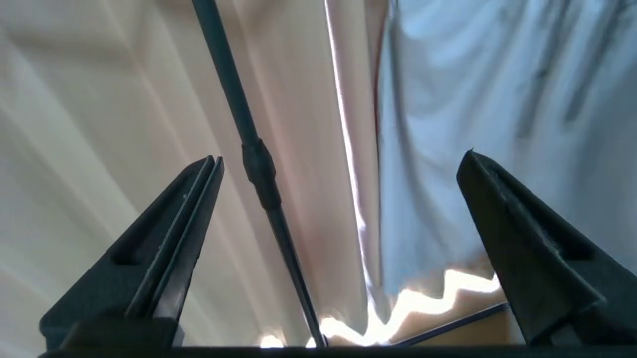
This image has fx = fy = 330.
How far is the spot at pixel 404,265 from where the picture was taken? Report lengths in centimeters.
Close to 81.6 centimeters.

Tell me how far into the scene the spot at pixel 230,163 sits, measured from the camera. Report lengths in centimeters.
It's roughly 55.3 centimeters from the lens.

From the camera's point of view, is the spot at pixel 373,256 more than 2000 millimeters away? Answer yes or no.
no

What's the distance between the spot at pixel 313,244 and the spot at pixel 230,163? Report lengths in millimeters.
Somewhere around 314 millimeters.

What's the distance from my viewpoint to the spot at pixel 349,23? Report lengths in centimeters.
About 45.1 centimeters.

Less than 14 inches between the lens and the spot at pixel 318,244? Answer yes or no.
no

